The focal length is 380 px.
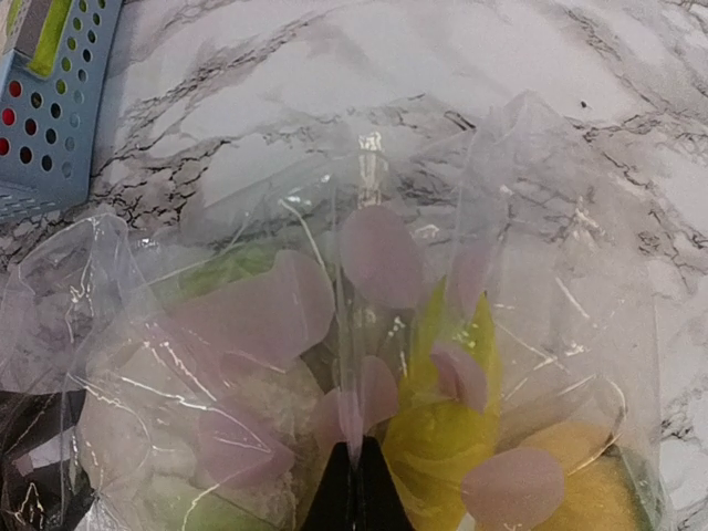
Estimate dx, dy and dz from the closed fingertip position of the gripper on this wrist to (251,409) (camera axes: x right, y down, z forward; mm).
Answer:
(-44, 14, 63)

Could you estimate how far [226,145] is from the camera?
0.573 ft

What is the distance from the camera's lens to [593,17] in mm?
152

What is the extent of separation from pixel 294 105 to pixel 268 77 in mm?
23

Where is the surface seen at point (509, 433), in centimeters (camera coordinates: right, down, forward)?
(7.0, 7.2, 14.1)

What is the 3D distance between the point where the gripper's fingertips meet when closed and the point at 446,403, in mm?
49

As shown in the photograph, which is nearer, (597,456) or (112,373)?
(597,456)

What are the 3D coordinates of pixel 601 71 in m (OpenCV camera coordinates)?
(0.134, -0.100, 0.151)

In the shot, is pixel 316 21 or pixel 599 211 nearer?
pixel 599 211

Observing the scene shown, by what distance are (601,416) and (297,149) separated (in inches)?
7.53

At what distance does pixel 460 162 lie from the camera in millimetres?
159

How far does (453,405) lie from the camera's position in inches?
5.05

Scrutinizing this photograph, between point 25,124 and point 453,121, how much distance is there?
0.204 meters

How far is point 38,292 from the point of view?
17.6cm

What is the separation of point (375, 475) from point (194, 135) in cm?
17.4

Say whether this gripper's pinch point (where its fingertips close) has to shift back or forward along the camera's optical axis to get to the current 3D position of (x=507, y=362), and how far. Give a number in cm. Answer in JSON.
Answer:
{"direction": "forward", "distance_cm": 5.4}

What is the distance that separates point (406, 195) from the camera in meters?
0.161

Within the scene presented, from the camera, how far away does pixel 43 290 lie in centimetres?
17.5

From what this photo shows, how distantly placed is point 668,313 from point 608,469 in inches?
3.20

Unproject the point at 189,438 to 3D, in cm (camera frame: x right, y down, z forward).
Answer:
(-7.3, 8.3, 15.6)

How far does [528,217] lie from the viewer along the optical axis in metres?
0.153

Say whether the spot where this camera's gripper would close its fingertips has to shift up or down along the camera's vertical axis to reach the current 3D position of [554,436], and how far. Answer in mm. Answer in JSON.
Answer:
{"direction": "down", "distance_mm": 25}

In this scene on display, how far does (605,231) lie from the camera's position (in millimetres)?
148

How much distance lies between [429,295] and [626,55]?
0.176m
